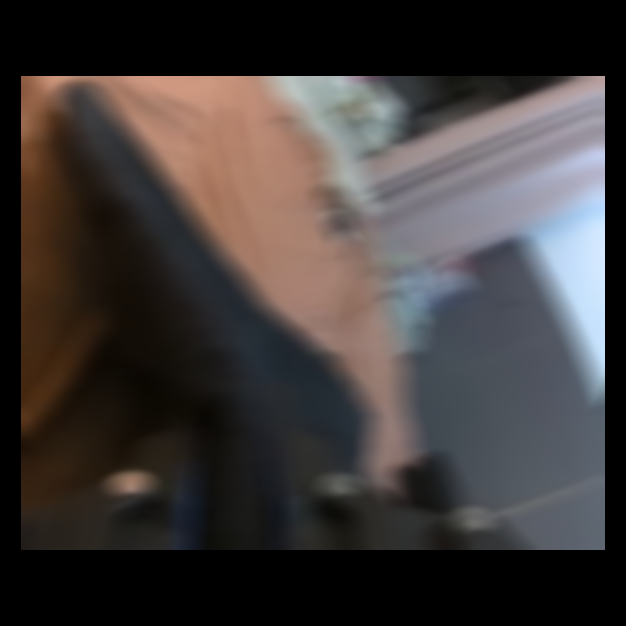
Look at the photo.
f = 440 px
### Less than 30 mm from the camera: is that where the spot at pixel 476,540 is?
no

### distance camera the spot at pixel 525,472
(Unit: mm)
about 1506 mm

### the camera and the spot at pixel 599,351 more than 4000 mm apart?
no

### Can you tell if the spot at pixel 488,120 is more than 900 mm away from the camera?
yes

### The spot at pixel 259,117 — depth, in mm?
about 661 mm

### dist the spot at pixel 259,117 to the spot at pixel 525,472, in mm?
about 1570 mm

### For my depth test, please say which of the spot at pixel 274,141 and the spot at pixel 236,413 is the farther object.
the spot at pixel 274,141

